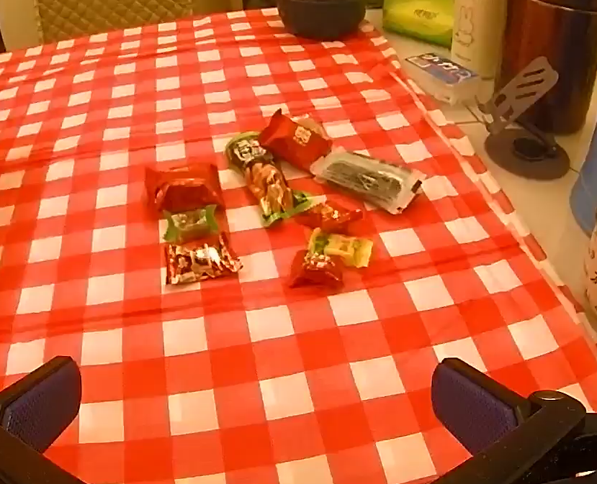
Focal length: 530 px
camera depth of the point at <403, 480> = 26.7 centimeters.
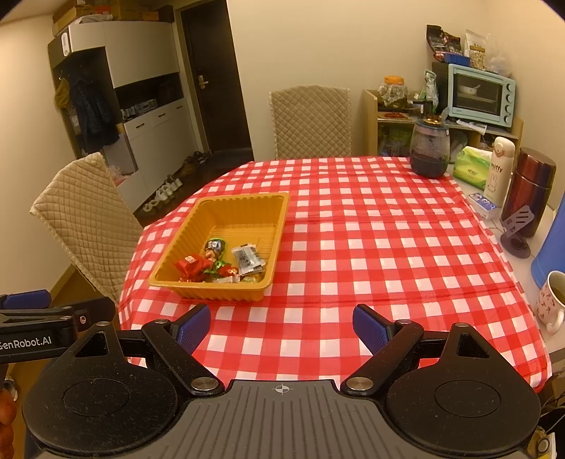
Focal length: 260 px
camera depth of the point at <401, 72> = 120.0 centimeters.
